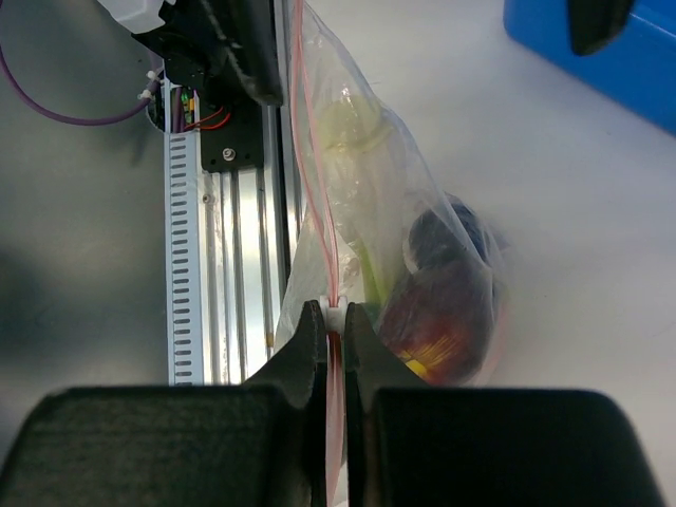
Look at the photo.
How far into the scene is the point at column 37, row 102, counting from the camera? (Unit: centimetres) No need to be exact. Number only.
51

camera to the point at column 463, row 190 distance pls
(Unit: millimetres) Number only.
413

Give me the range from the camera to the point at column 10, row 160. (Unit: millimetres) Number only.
508

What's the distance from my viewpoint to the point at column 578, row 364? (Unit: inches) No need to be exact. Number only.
15

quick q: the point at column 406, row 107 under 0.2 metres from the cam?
No

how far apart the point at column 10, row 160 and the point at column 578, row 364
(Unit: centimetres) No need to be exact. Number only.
68

